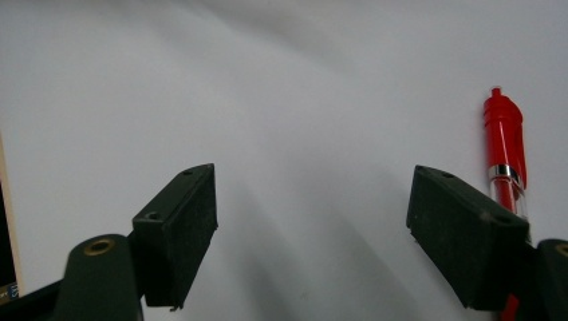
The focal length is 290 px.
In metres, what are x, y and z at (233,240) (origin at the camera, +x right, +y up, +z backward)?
(-0.022, -0.035, -0.126)

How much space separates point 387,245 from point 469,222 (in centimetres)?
5.4

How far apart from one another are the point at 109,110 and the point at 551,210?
0.23 m

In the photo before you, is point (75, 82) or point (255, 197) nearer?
point (255, 197)

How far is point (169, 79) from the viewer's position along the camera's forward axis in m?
0.19

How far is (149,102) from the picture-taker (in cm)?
17.7

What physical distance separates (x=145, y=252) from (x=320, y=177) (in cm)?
9.0

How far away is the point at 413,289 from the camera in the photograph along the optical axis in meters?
0.11

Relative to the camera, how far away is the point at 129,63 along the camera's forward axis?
199 mm

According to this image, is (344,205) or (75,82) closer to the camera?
(344,205)

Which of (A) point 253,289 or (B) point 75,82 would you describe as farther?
(B) point 75,82

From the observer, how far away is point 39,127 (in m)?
0.17

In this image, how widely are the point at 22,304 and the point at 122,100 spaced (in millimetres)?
148

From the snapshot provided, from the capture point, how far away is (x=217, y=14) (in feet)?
0.73

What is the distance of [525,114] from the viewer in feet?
0.49

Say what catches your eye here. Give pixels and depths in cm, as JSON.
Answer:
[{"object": "red pen", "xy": [504, 142], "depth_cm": 13.3}]

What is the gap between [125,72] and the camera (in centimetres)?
19.4

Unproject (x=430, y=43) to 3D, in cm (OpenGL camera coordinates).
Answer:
(9.5, 7.5, -18.6)
